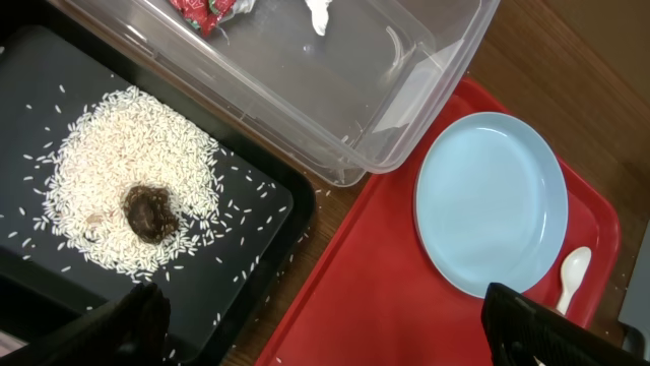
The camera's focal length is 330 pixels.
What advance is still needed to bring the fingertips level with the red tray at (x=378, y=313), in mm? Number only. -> 152
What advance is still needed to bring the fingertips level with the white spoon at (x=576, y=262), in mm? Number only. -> 219
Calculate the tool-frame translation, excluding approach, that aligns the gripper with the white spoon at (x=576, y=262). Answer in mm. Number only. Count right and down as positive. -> (+280, +167)
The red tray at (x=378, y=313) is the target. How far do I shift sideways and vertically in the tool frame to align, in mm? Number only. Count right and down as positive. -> (+49, +171)
